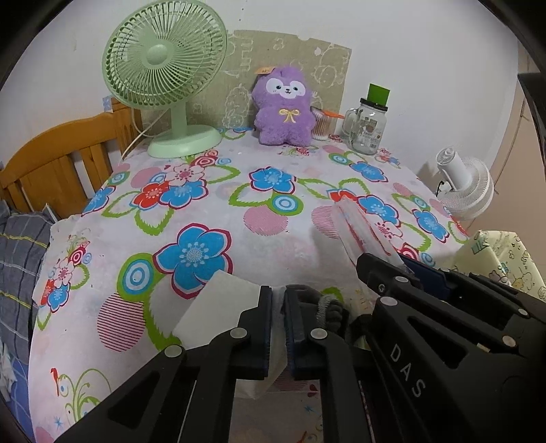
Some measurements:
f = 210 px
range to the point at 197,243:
21.6 cm
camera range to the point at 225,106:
45.9 cm
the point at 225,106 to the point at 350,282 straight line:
51.1 cm
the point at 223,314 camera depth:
12.7 cm
